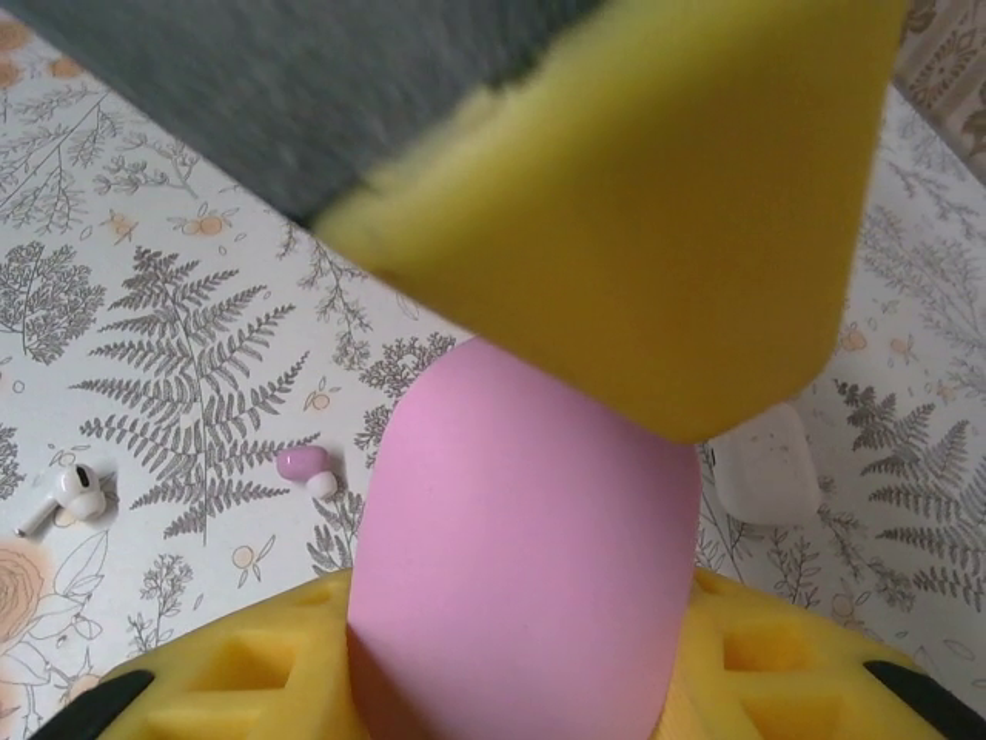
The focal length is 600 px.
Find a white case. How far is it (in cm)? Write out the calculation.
Position in the image: (761, 463)
Edges: (715, 484), (810, 458)
Apparent size = √((810 - 715)² + (484 - 458)²) = 98 px
Real size ≈ 4.4 cm
Depth = focal length · real size / apparent size = 600 · 4.4 / 98 = 26.9 cm
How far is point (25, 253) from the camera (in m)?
0.298
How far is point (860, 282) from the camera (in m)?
0.355
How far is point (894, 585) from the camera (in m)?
0.261
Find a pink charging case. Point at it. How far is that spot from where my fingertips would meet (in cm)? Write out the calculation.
Where the fingertips would meet: pixel (505, 598), depth ≈ 9.3 cm
Pink charging case: pixel (524, 540), depth ≈ 6.7 cm
Ahead = object depth - fingertip depth = 6.7 - 9.3 = -2.6 cm
Right of the fingertips ≈ 0.2 cm
Down from the fingertips ≈ -1.7 cm
Total distance = √(ahead² + right² + down²) = √((-2.6)² + 0.2² + (-1.7)²) = 3.1 cm
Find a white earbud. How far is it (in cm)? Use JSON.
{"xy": [77, 492], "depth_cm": 23.0}
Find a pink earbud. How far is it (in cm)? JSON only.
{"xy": [304, 463], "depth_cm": 25.1}
